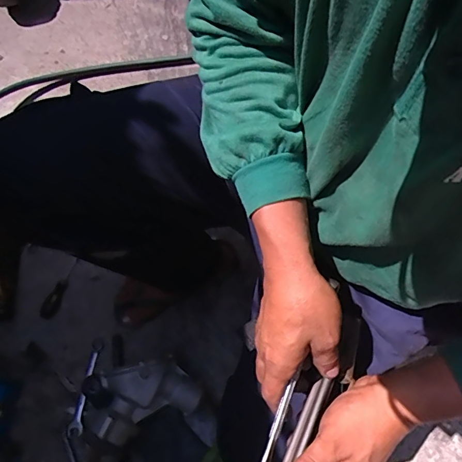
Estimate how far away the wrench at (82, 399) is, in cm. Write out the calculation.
Opposite edges: (100, 337), (75, 434)
Physical size parallel to the image plane: about 17.9 cm
Size in the image = sqrt((100 - 75)^2 + (434 - 337)^2) = 100 px
Focal length: about 400 px
Distance = focal length * physical size / size in the image = 400 * 17.9 / 100 = 71.6 cm
